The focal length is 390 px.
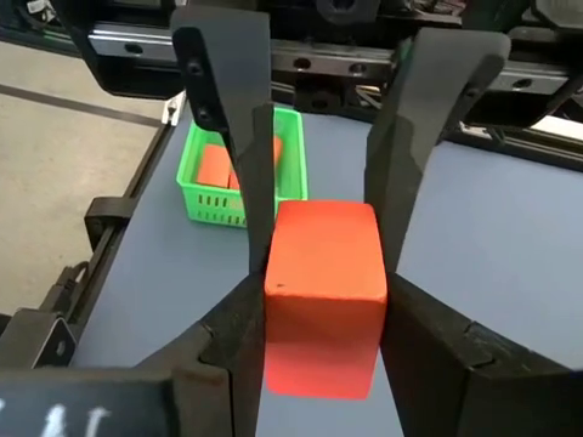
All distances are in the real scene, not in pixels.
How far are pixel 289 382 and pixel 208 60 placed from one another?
99 millimetres

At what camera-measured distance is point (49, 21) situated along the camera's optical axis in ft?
1.741

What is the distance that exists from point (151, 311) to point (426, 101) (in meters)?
0.253

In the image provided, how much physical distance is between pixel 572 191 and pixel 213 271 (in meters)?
0.521

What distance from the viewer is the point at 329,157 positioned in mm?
486

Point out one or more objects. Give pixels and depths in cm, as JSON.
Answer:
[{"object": "orange-red cube", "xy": [326, 270], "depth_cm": 9.3}]

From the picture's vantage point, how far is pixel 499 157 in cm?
58.0

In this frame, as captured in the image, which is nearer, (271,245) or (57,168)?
(271,245)

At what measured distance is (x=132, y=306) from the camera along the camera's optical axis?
29.2 cm

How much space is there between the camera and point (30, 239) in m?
1.216

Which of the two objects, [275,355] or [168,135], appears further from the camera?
[168,135]

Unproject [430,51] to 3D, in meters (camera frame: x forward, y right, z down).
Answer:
(0.111, 0.039, -0.047)

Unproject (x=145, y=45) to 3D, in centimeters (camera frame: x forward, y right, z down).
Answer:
(13.9, -5.3, -6.2)

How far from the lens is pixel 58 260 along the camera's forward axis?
118.8 cm

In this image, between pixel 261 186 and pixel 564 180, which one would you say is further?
pixel 564 180

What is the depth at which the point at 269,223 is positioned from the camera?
0.104 metres

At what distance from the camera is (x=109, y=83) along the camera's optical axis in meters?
0.150

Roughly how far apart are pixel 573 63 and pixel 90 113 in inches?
75.75
